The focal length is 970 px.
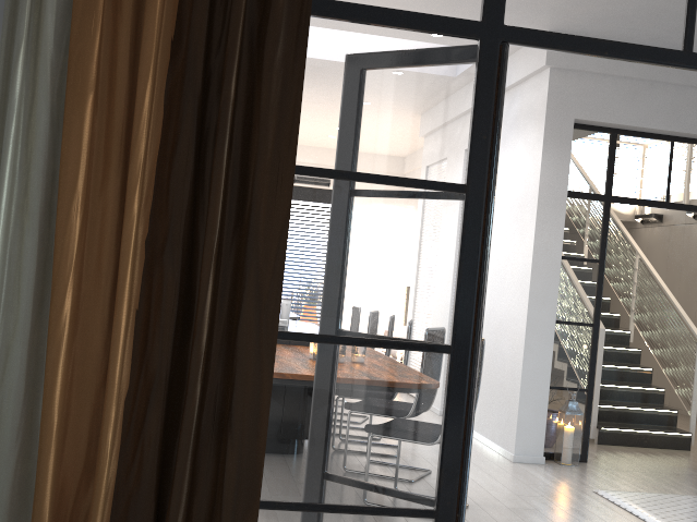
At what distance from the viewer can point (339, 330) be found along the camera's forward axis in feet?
9.89

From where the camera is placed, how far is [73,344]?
2.59 meters

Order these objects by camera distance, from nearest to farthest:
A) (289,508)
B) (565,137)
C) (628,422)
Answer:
1. (289,508)
2. (565,137)
3. (628,422)

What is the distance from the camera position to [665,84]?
7.63 m

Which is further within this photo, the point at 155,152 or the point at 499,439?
the point at 499,439

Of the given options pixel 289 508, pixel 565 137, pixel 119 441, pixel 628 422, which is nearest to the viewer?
pixel 119 441

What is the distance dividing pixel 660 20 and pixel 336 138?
3.80ft

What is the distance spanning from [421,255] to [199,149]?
2.65 feet

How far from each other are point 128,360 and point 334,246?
74cm

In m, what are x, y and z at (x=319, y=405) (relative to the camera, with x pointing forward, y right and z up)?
(3.00, -0.09, -0.45)

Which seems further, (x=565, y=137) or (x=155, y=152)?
(x=565, y=137)

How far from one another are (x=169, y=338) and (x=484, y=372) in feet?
19.9

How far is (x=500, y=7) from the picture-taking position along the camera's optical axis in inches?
121

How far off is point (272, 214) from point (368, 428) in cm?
82

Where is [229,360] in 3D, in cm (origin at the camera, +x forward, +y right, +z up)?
(261, -32, -27)

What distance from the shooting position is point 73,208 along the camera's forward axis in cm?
256

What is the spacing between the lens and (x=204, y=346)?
8.44ft

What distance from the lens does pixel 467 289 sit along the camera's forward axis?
3.06 metres

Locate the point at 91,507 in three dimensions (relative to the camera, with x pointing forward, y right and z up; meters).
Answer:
(2.53, -0.67, -0.64)

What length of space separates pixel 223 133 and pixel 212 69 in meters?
0.21

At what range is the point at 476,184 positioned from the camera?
307cm

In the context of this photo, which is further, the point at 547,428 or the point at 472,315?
the point at 547,428

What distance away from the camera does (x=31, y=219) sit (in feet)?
8.49
